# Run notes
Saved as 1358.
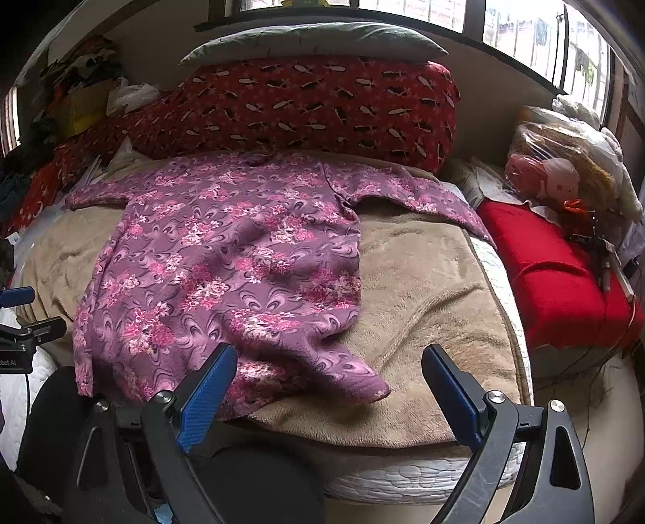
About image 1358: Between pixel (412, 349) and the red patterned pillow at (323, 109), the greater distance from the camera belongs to the red patterned pillow at (323, 109).
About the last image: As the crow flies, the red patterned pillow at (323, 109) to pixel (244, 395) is 612 millimeters.
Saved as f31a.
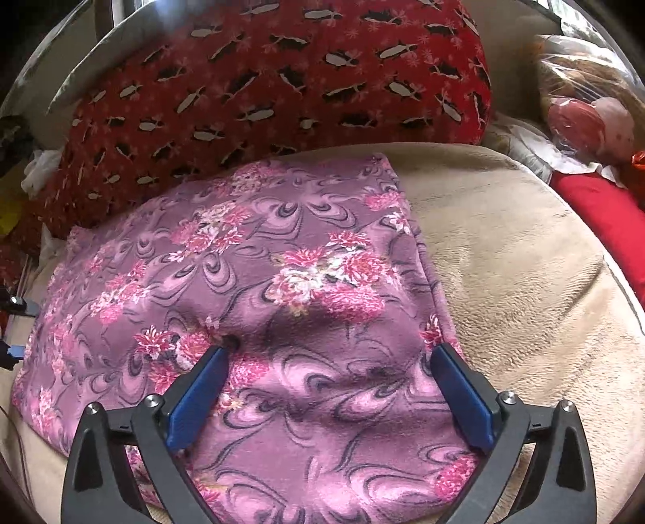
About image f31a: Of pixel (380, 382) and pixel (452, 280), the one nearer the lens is pixel (380, 382).
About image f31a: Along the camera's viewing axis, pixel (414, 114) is 280 millimeters out.
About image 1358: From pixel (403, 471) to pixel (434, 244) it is 305 millimeters.
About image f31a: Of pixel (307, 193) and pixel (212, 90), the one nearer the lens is pixel (307, 193).
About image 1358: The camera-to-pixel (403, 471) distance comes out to 174 millimeters.
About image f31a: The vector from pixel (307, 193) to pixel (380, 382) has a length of 140 millimeters.
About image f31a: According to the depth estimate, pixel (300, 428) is 82 millimeters from the camera.
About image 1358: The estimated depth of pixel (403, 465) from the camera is 177 millimeters.
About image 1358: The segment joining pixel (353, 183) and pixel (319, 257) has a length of 209 millimeters.
